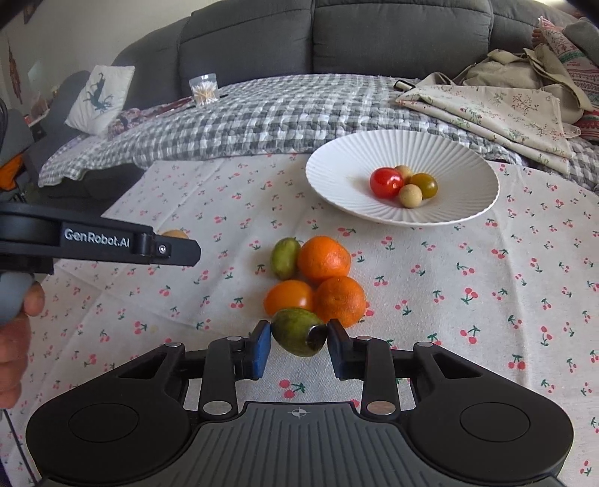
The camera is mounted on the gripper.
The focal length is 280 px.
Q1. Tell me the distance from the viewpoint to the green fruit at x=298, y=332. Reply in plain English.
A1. Its depth is about 5.1 inches.

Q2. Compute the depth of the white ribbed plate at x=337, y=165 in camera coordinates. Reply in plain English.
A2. 12.7 inches.

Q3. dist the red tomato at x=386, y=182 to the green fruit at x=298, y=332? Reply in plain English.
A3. Somewhere around 8.2 inches.

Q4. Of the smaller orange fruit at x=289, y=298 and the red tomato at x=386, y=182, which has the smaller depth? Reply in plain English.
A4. The smaller orange fruit, it seems.

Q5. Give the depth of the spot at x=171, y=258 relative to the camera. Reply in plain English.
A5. 5.8 inches or so.

